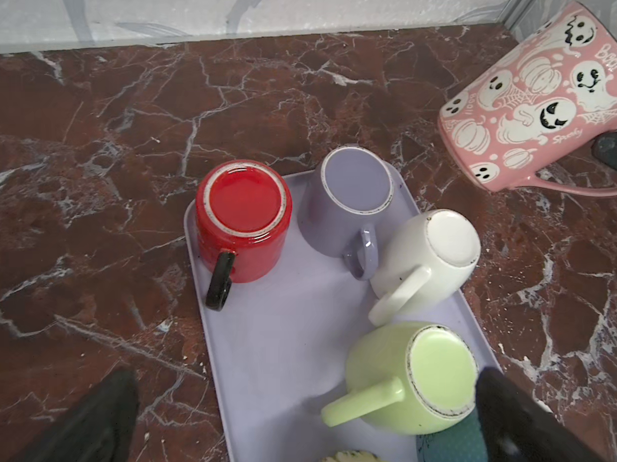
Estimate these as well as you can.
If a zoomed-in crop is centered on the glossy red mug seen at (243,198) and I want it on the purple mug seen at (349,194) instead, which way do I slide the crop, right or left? right
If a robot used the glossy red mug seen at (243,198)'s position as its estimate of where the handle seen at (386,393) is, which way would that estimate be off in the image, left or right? left
